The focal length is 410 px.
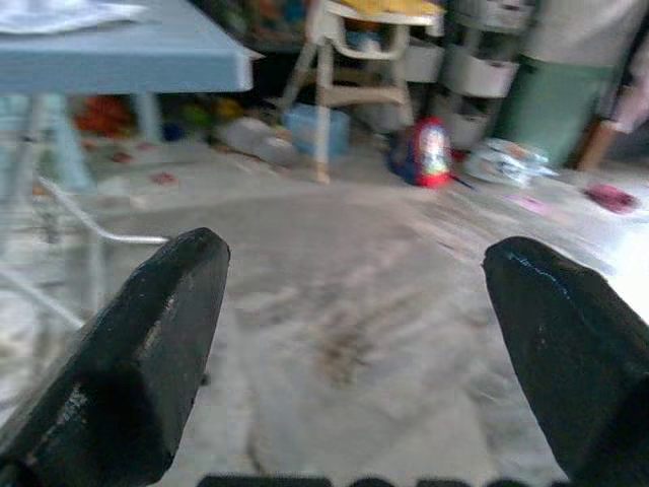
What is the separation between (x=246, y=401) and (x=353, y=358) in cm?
26.9

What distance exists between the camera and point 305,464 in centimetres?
80.6

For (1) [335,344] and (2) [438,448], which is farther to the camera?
(1) [335,344]

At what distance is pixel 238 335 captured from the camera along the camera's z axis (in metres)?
1.025

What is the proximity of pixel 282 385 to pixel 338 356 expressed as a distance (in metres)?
0.154

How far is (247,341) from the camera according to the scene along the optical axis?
3.323ft

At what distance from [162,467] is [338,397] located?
90.4 cm

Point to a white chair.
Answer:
[355,61]

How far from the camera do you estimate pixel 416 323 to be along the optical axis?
112.2cm

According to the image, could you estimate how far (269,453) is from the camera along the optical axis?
0.815m

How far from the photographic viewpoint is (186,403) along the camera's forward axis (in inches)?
2.95

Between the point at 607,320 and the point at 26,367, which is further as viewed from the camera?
the point at 26,367

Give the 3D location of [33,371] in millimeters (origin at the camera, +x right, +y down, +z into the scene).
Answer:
(-634, 283, 898)

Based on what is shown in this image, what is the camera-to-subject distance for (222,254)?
0.330 ft

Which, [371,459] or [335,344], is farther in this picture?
[335,344]

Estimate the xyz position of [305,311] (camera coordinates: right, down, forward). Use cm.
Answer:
(-5.2, 19.0, 111.0)

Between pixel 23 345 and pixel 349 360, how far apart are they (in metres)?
0.754

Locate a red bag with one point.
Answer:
(428, 152)

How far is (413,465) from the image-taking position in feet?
2.677
